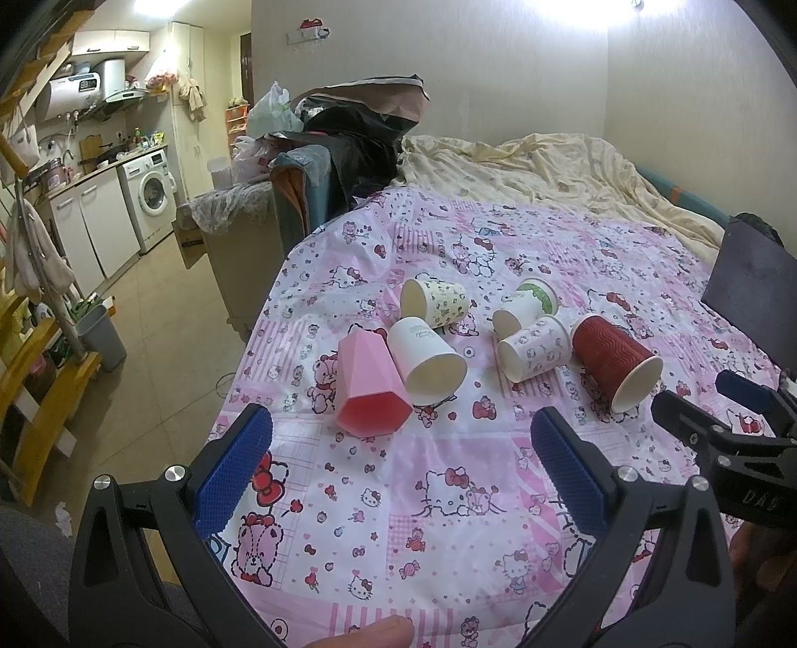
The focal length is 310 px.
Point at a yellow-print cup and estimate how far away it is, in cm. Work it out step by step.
Pixel: (436, 301)
Edge pixels: (400, 293), (467, 312)
Apparent size = √((467 − 400)² + (312 − 293)²) = 70 px
Actual size ≈ 9.1 cm
Distance = focal length × actual size ÷ apparent size = 310 × 9.1 ÷ 70 = 40.3 cm
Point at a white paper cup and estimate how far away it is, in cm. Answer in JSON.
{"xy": [428, 361], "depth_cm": 28.5}
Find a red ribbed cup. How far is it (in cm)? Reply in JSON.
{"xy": [615, 364], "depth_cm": 28.9}
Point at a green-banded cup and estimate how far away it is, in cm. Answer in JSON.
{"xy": [528, 306], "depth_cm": 37.6}
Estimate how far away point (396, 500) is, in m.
0.228
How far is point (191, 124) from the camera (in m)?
2.004
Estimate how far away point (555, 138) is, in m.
1.258
